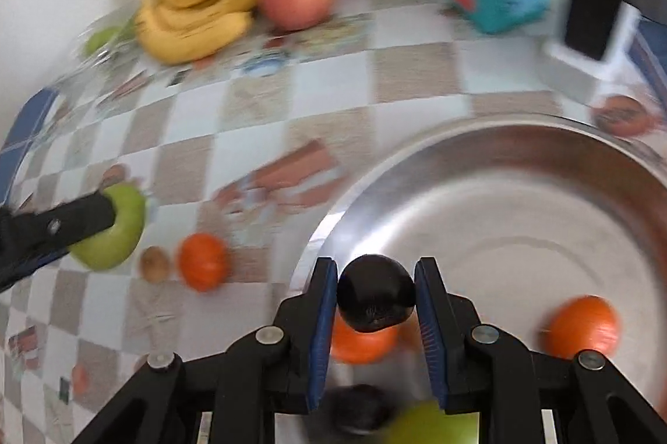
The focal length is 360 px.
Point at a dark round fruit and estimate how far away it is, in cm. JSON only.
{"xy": [375, 293], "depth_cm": 11.5}
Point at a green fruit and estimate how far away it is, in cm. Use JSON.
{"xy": [429, 440], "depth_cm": 11.6}
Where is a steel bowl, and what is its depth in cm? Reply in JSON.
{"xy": [665, 184], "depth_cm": 14.4}
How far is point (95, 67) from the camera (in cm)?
44.8
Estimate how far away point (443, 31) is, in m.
0.279
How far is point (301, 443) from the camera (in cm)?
12.7
